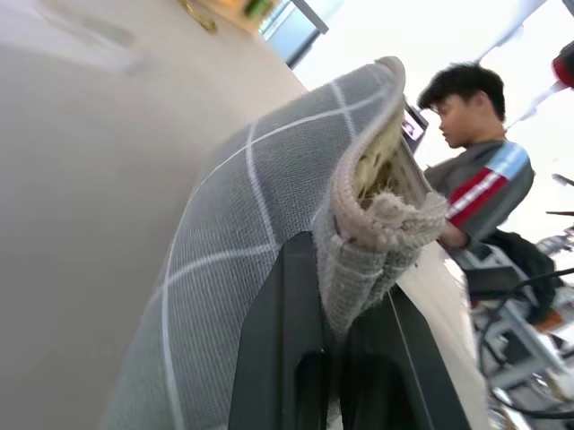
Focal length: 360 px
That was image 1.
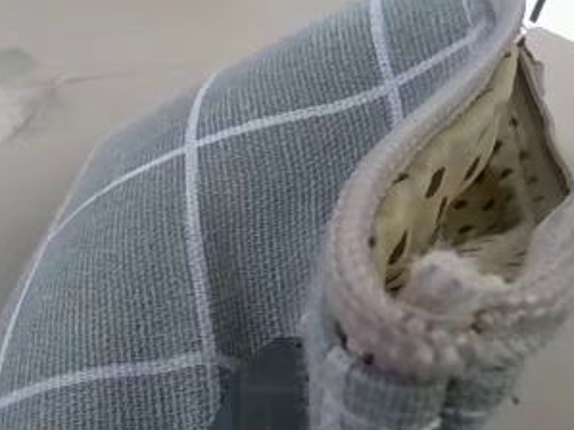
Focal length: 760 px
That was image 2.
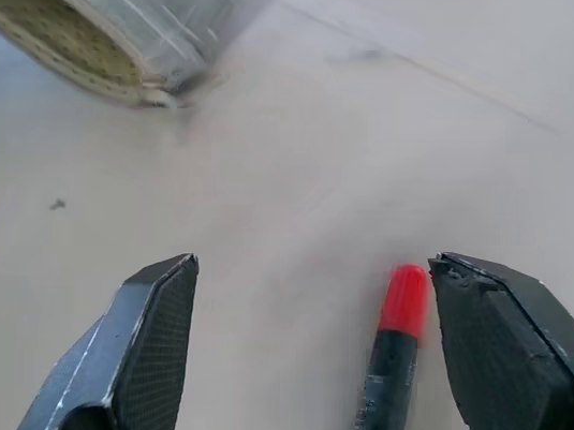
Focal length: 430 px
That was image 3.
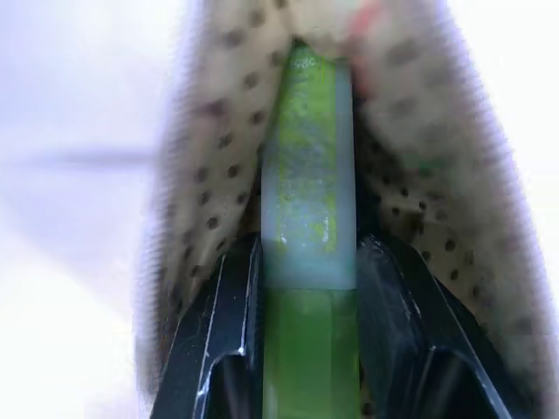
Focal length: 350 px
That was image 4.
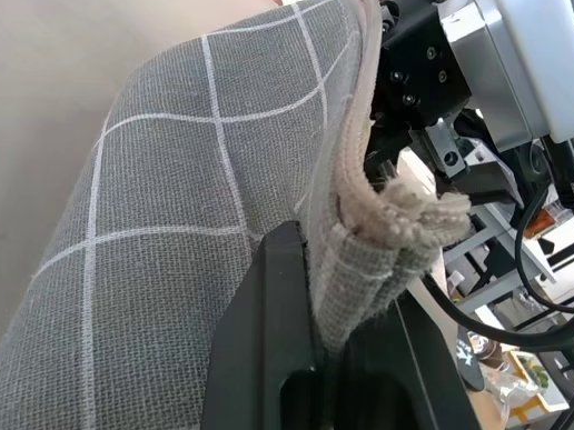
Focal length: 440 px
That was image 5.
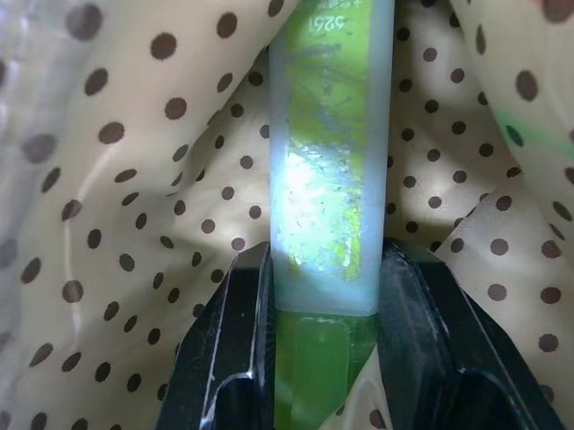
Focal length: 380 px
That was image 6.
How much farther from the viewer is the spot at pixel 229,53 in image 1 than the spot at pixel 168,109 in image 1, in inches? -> 8 inches
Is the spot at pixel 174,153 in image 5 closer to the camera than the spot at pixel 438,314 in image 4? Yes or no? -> no
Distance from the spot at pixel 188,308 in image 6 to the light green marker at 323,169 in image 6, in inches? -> 2 inches
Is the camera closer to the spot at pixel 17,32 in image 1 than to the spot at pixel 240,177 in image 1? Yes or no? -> no
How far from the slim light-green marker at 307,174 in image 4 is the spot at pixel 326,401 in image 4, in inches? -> 2 inches
